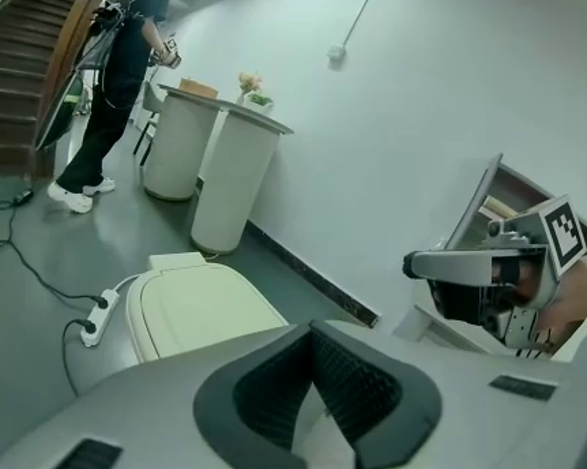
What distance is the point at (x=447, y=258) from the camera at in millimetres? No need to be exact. roughly 156 millimeters
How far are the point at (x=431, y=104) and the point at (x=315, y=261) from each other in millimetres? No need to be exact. roughly 1115 millimeters
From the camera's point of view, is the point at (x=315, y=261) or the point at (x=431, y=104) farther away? the point at (x=315, y=261)
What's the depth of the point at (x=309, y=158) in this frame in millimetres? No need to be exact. roughly 1230 millimeters
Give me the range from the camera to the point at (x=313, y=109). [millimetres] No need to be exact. roughly 1179 millimeters
